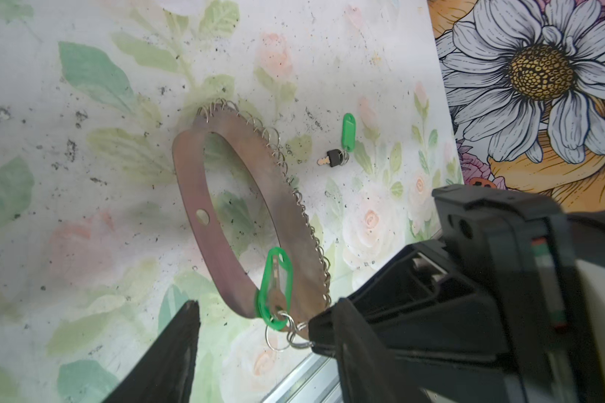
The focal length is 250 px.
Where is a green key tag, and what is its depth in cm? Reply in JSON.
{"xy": [349, 122], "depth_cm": 31.9}
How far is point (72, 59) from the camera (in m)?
0.161
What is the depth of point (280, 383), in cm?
22.3
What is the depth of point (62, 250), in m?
0.148
